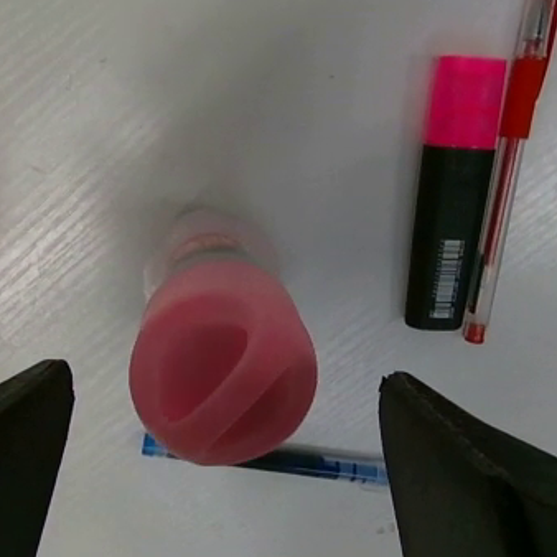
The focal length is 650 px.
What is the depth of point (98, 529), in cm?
28.6
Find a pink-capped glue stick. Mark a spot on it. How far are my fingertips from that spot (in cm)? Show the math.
Where the fingertips would meet: at (220, 380), depth ~ 14.9 cm
Pink-capped glue stick: at (223, 360), depth ~ 13.4 cm
Forward = object depth - fingertip depth = 13.4 - 14.9 = -1.5 cm
Right of the fingertips ~ 0.1 cm
Down from the fingertips ~ -0.6 cm
Straight-line distance = sqrt(forward**2 + right**2 + down**2) = sqrt((-1.5)**2 + 0.1**2 + (-0.6)**2) = 1.6 cm
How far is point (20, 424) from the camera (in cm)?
12.1
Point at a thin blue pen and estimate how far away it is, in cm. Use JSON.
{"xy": [304, 462], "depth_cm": 28.1}
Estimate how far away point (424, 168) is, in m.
0.247
